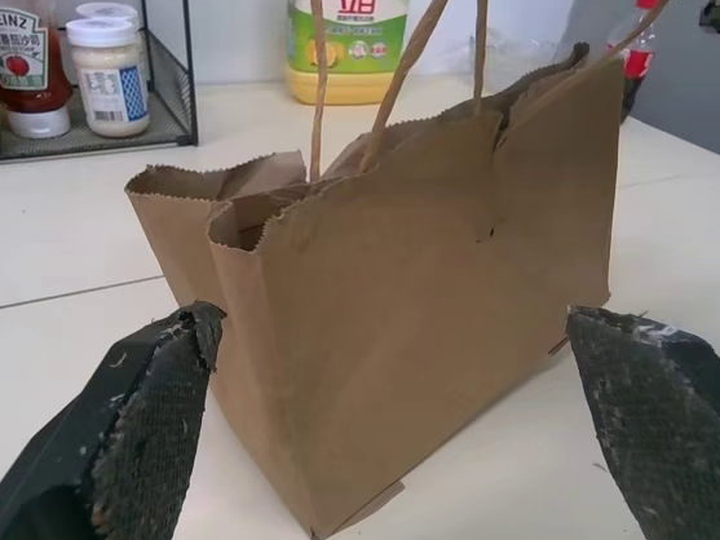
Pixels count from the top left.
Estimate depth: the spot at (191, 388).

3.4 inches

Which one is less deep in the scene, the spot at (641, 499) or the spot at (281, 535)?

the spot at (641, 499)

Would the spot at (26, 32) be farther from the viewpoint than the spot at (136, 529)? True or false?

true

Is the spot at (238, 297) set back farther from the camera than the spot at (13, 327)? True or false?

false

